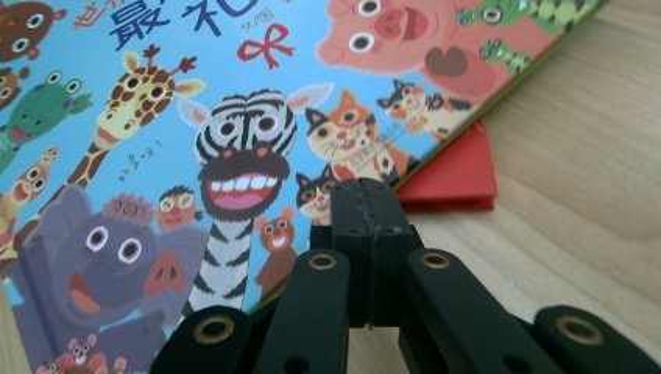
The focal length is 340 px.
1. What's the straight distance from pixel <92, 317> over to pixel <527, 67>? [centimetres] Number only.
15.8
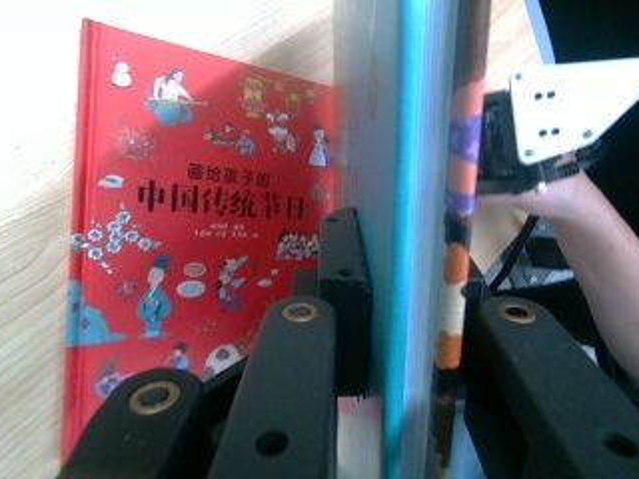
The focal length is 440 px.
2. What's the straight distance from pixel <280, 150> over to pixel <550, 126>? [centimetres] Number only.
17.0
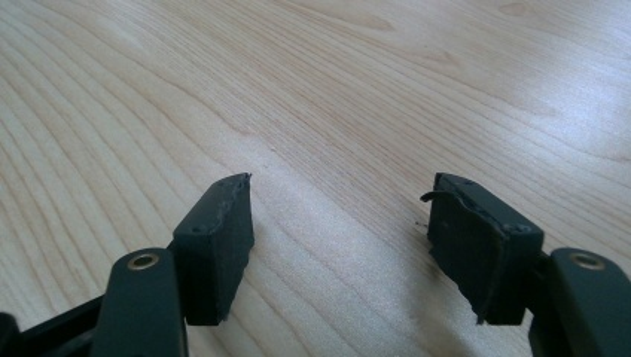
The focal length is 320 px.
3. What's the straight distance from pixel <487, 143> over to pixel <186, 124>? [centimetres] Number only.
12.1
